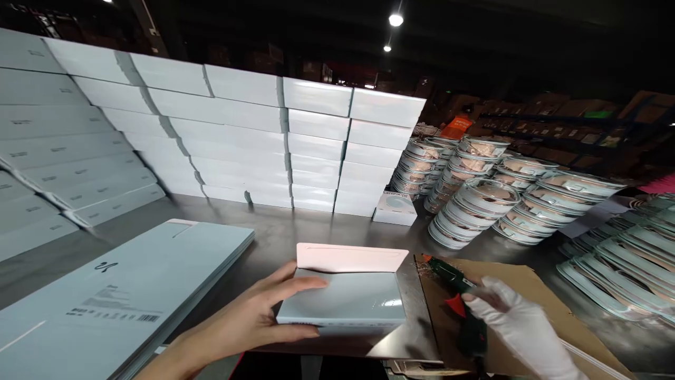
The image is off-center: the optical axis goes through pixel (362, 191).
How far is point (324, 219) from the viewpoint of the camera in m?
0.626

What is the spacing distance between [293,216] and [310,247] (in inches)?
18.48

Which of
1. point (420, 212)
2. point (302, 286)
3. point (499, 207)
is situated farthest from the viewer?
point (420, 212)

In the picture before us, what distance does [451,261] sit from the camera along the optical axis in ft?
1.531

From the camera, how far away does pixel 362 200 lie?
0.547 metres

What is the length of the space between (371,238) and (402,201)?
227 mm

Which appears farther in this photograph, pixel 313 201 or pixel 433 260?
pixel 313 201

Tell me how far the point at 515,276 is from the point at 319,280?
520 mm

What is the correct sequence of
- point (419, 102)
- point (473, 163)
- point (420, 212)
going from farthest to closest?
point (420, 212)
point (473, 163)
point (419, 102)

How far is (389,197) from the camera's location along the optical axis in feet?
2.111

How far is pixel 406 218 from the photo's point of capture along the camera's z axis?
22.24 inches

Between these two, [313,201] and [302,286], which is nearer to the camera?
[302,286]

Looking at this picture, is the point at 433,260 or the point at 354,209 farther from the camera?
the point at 354,209

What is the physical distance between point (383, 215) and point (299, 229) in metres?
0.345

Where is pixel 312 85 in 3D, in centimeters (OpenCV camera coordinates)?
(-9.8, -27.3, 32.6)

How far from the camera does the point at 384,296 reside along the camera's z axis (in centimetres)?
20.6

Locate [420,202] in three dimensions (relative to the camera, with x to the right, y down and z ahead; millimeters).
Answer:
(280, 71, 805)

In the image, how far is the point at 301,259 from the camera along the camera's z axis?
215 millimetres

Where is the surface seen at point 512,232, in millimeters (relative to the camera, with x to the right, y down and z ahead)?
(536, 195, 597)

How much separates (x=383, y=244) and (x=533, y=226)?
516 mm

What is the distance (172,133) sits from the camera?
1.365 ft

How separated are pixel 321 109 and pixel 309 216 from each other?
456 millimetres

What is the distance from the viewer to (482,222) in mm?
431
